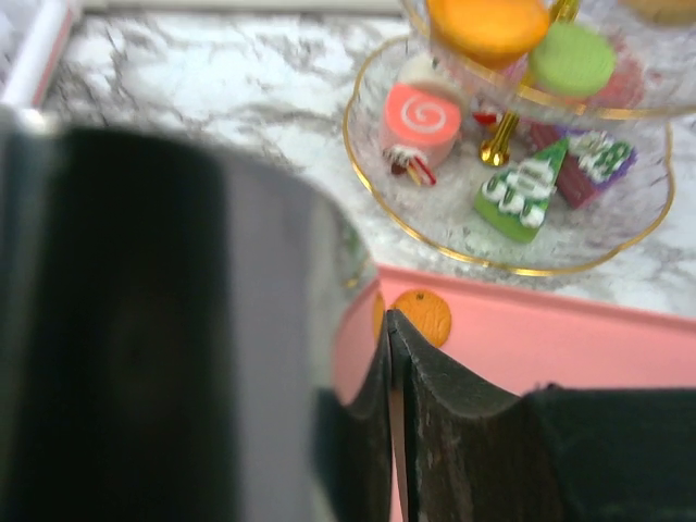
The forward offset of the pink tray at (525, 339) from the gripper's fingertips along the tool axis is 60 millimeters.
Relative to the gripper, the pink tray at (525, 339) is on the right.
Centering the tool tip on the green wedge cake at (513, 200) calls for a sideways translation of 112 millimeters to the right.
